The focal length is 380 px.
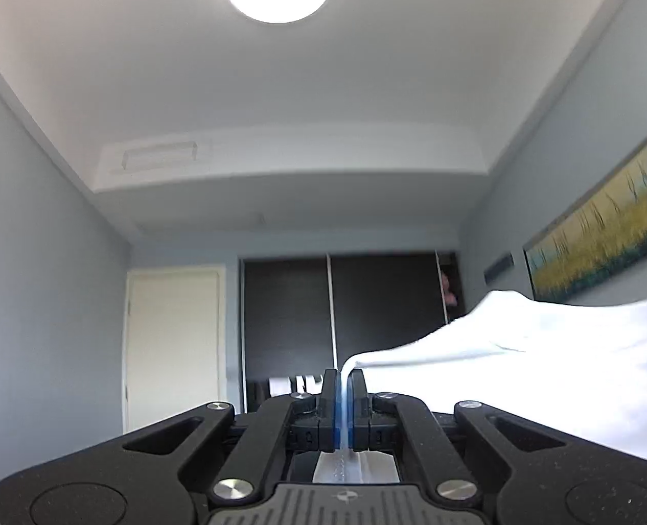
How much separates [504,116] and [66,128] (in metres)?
2.620

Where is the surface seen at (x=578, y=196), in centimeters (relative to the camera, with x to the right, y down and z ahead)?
(119.8, -33.4, 150.7)

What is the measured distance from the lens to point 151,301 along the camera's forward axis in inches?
110.43

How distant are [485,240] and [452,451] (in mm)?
2752

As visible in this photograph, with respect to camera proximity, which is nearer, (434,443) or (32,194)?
(434,443)

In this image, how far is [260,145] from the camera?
7.435 feet

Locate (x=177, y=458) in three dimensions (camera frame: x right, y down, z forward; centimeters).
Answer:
(-3.0, 3.8, 6.4)

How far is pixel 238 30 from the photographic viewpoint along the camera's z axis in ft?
5.134

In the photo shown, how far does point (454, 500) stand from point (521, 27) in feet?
7.026

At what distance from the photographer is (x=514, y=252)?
7.130 ft

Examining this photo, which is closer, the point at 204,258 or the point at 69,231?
the point at 69,231

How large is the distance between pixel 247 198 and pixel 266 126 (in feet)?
1.611

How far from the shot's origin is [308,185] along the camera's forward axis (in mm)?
2405

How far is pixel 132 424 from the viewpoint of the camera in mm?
2452

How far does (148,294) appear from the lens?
282.1 centimetres

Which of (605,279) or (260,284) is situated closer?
(605,279)

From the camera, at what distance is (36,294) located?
5.386ft

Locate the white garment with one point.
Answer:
(573, 375)
